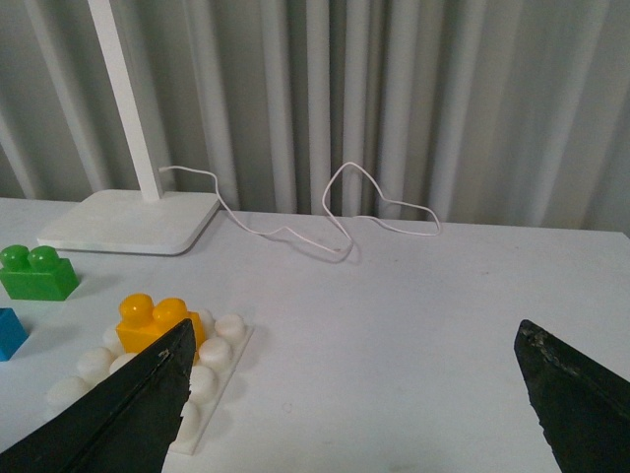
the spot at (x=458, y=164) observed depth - 0.55 meters
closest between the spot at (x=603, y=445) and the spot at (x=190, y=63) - the spot at (x=603, y=445)
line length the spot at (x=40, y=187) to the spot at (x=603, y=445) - 0.86 meters
